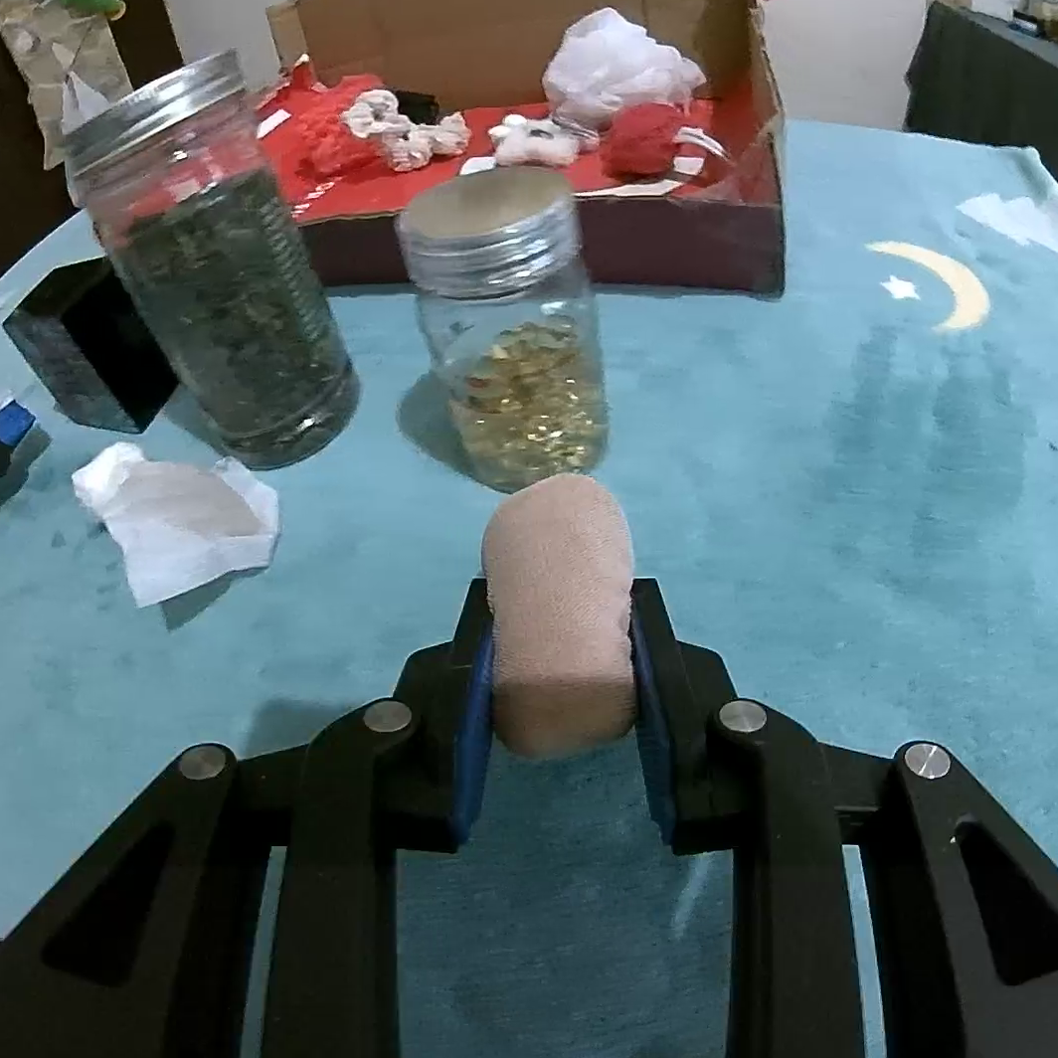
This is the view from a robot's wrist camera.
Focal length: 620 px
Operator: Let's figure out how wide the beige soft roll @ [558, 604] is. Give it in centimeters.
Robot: 2.4 cm.
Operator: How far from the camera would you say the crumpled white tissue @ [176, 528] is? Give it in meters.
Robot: 0.148 m.
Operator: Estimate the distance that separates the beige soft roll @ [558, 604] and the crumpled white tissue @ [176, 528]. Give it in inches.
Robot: 4.6 in.
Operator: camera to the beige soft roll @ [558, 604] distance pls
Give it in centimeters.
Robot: 10.4 cm.
